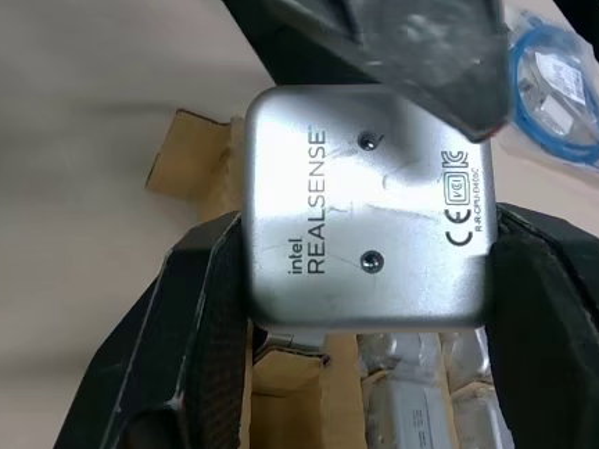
[request] Is the surface at column 203, row 372 further back in the scene than the surface at column 537, row 157? Write 1 for yes and 0 for no.
[reply] 0
[request] Compare the depth of the surface at column 210, row 122 and the surface at column 490, row 241. Which is farther?
[reply] The surface at column 210, row 122
[request] Find the depth of the surface at column 447, row 154. Round it. Spell it out.
[reply] Nine centimetres
